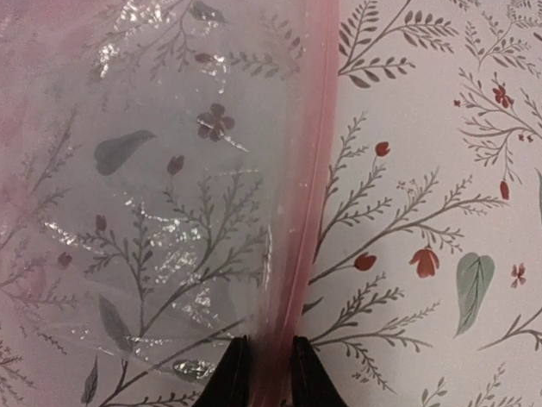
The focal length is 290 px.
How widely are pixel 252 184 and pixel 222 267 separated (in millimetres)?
33

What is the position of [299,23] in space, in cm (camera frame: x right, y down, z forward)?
(1.4, -8.8, 12.6)

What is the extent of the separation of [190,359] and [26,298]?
0.094 metres

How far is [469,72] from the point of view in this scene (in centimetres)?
11.4

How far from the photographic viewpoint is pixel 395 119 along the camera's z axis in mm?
112

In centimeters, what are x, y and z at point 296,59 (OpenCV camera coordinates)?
(1.2, -6.5, 12.1)

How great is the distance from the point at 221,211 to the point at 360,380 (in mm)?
83

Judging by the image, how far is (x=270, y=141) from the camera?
0.113 metres

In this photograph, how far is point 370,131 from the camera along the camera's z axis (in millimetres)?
111

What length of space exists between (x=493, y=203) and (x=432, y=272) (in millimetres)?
42

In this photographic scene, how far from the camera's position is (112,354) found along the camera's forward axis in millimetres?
100

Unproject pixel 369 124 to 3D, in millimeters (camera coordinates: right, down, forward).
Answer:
(40, -32, 112)

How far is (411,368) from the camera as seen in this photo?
91mm

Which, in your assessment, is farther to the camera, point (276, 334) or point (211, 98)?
point (211, 98)

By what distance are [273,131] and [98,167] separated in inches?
3.18

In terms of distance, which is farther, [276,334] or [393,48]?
[393,48]

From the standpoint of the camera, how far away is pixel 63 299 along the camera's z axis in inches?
4.19

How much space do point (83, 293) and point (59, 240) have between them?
1.11 inches

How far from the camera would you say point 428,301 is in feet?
0.314

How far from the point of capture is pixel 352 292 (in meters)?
0.099
